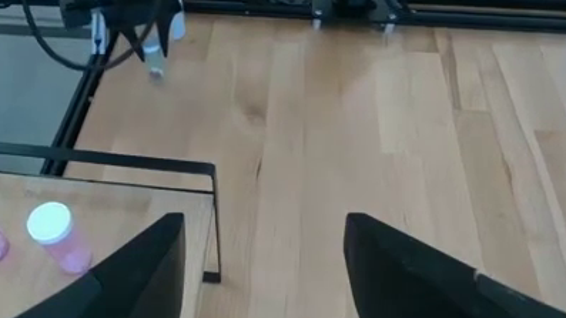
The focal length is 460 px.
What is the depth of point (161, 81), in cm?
64.9
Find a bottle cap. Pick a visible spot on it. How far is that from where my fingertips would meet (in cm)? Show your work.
Where the fingertips would meet: at (262, 235), depth ≈ 10.9 cm
Bottle cap: at (50, 221), depth ≈ 28.3 cm
Forward = object depth - fingertip depth = 28.3 - 10.9 = 17.4 cm
Right of the fingertips ≈ -11.4 cm
Down from the fingertips ≈ 2.1 cm
Distance = sqrt(forward^2 + right^2 + down^2) = sqrt(17.4^2 + (-11.4)^2 + 2.1^2) = 20.9 cm
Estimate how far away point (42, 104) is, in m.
1.754
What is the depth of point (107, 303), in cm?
6.5
